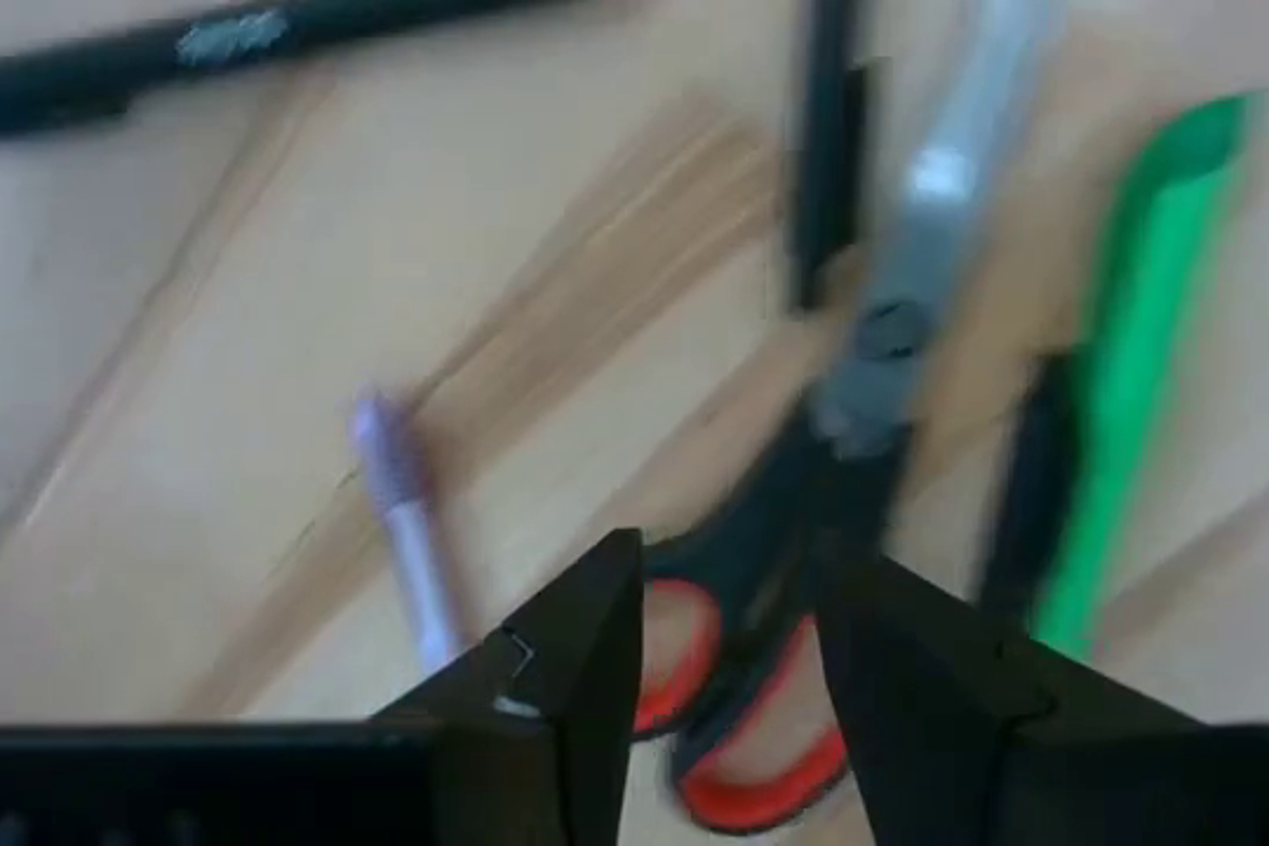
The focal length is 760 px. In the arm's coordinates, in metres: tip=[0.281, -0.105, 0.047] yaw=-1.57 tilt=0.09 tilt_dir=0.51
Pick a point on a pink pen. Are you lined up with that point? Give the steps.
Pink pen: at (410, 508)
Going straight down, the gripper lands at: (719, 446)
Error right in the image: about -0.071 m
Error up in the image: about -0.016 m
Image right, in the arm's axes = (cos(yaw), sin(yaw)) = (cos(-1.57), sin(-1.57)) = (0.001, -1.000)
Image up, in the arm's axes = (-sin(yaw), cos(yaw)) = (1.000, 0.001)
Move = error right * image right + error up * image up = -0.071 * (0.001, -1.000) + (-0.016) * (1.000, 0.001) = (-0.016, 0.071) m
Target = tip + move = (0.281, -0.105) + (-0.016, 0.071) = (0.265, -0.034) m
Distance to move = sqrt((-0.016)^2 + 0.071^2) = 0.073 m
Lined up (within 0.02 m)? 0.073 >= 0.02, so no
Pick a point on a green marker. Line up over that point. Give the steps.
Green marker: at (1124, 353)
Going straight down, the gripper lands at: (719, 446)
Error right in the image: about 0.078 m
Error up in the image: about 0.023 m
Image right, in the arm's axes = (cos(yaw), sin(yaw)) = (cos(-1.57), sin(-1.57)) = (0.001, -1.000)
Image up, in the arm's axes = (-sin(yaw), cos(yaw)) = (1.000, 0.001)
Move = error right * image right + error up * image up = 0.078 * (0.001, -1.000) + 0.023 * (1.000, 0.001) = (0.023, -0.078) m
Target = tip + move = (0.281, -0.105) + (0.023, -0.078) = (0.304, -0.183) m
Distance to move = sqrt(0.023^2 + (-0.078)^2) = 0.081 m
Lined up before moving (within 0.02 m)? 0.081 >= 0.02, so no
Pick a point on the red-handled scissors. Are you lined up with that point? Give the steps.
Red-handled scissors: at (856, 435)
Going straight down, the gripper lands at: (719, 446)
Error right in the image: about 0.028 m
Error up in the image: about 0.004 m
Image right, in the arm's axes = (cos(yaw), sin(yaw)) = (cos(-1.57), sin(-1.57)) = (0.001, -1.000)
Image up, in the arm's axes = (-sin(yaw), cos(yaw)) = (1.000, 0.001)
Move = error right * image right + error up * image up = 0.028 * (0.001, -1.000) + 0.004 * (1.000, 0.001) = (0.004, -0.028) m
Target = tip + move = (0.281, -0.105) + (0.004, -0.028) = (0.285, -0.133) m
Distance to move = sqrt(0.004^2 + (-0.028)^2) = 0.028 m
Lined up (within 0.02 m)? 0.028 >= 0.02, so no
